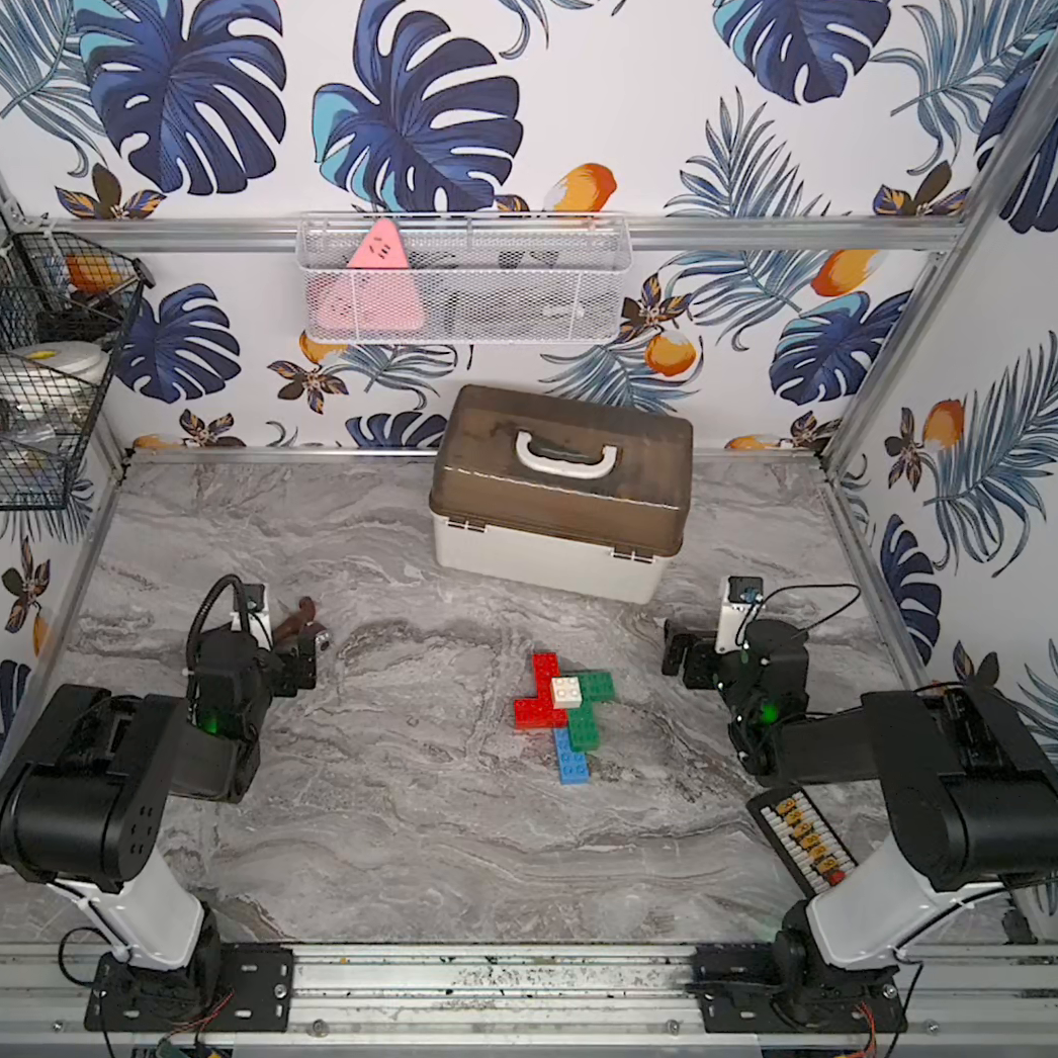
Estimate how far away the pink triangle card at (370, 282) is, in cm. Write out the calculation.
Edge pixels: (370, 232), (370, 333)
Physical size ≈ 11.8 cm
Apparent size = 333 - 232 = 101 px
Focal length ≈ 750 px
Distance from the camera = focal length * physical size / apparent size = 750 * 11.8 / 101 = 87.6 cm
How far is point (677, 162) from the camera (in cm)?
90.3
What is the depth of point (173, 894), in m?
0.626
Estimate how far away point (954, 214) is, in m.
0.945
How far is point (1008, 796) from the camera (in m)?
0.483
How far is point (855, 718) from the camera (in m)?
0.601
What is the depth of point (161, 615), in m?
1.051
